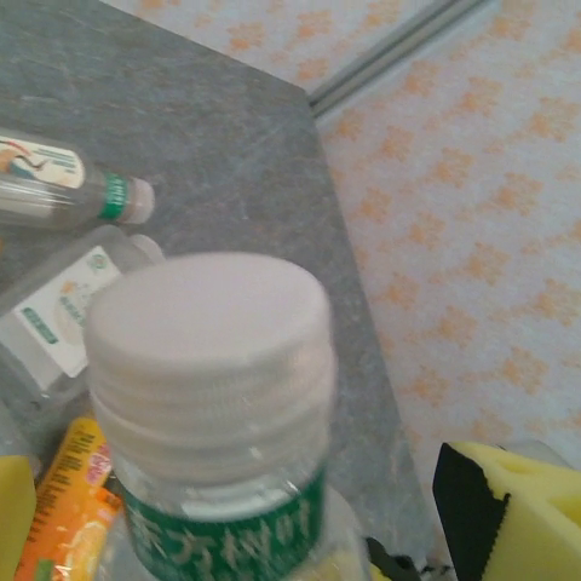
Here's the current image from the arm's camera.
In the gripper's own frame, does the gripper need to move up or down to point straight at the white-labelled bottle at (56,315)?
Move the gripper down.
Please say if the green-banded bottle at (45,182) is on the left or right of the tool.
Easy: left.
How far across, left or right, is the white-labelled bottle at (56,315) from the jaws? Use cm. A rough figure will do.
I'd say 12 centimeters to the left.
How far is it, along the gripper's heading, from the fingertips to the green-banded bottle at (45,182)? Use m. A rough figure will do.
About 0.27 meters.
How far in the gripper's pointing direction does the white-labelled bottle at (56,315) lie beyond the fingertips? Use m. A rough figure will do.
Approximately 0.21 meters.
